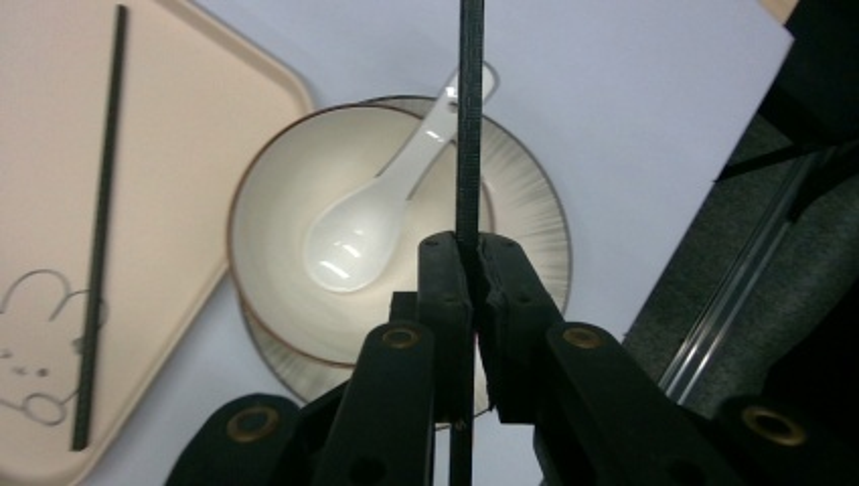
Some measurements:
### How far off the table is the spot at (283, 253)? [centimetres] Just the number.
3.7

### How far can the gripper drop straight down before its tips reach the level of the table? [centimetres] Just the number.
15.3

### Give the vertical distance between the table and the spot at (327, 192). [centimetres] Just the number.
3.5

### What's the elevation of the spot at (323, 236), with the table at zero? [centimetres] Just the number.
3.0

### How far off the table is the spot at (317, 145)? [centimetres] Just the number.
5.7

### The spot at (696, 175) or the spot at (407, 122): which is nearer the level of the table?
spot at (696, 175)

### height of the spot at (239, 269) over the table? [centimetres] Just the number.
6.8

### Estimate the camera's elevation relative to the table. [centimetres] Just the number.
26.3

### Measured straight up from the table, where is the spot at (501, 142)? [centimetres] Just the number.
2.5

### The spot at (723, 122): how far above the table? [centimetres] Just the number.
0.0

